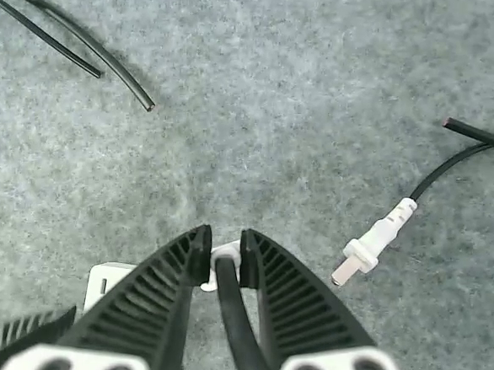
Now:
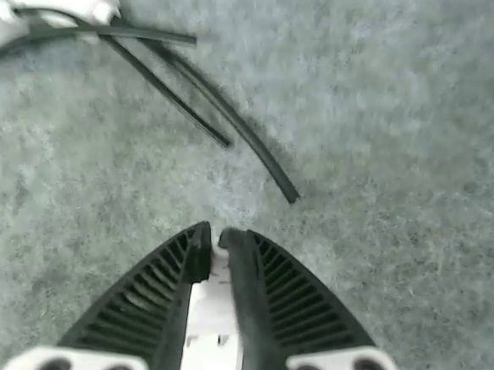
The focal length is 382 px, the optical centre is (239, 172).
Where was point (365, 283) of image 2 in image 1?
[213, 167]
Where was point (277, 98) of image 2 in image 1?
[137, 32]
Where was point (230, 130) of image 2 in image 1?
[100, 62]
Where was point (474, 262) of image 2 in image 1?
[287, 140]
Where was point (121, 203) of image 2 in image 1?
[16, 134]
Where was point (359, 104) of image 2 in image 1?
[199, 32]
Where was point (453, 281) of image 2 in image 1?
[274, 156]
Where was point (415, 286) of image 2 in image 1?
[248, 163]
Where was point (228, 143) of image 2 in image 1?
[100, 73]
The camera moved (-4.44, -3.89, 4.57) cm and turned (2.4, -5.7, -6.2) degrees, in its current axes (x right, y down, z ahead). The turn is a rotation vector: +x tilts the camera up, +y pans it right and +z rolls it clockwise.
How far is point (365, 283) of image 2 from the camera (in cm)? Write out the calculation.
Same point in image 1: (213, 167)
Lens distortion: small
Corrected for the turn = (213, 167) rotated by (-2.4, 5.7, 6.2) degrees = (251, 182)
Shift in x = 251 - 365 = -114 px
Pixels from centre = 251 - 239 = 12 px
Depth = (focal length × move right - pixels from centre × move ahead) / shift = (382 × (-4.44) - 12 × 4.57) / (-114) = (-1696.08 - 54.84) / (-114) = -1750.92 / (-114) = 15.4 cm
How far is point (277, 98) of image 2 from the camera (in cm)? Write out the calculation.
Same point in image 1: (137, 32)
Lens distortion: small
Corrected for the turn = (137, 32) rotated by (-2.4, 5.7, 6.2) degrees = (192, 45)
Shift in x = 192 - 277 = -85 px
Pixels from centre = 192 - 239 = -47 px
Depth = (focal length × move right - pixels from centre × move ahead) / shift = (382 × (-4.44) - (-47) × 4.57) / (-85) = (-1696.08 - (-214.79)) / (-85) = -1481.29 / (-85) = 17.4 cm
